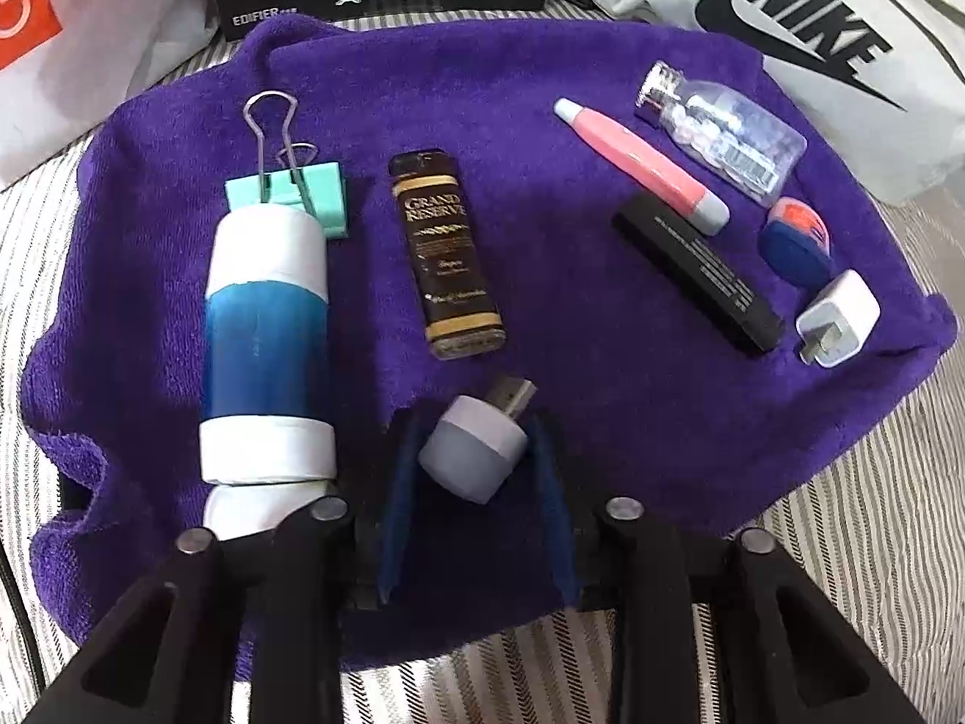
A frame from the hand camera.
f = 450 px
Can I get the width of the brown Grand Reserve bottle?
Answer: 21 millimetres
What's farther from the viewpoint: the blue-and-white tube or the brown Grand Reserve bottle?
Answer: The brown Grand Reserve bottle
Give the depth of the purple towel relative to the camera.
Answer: 131 millimetres
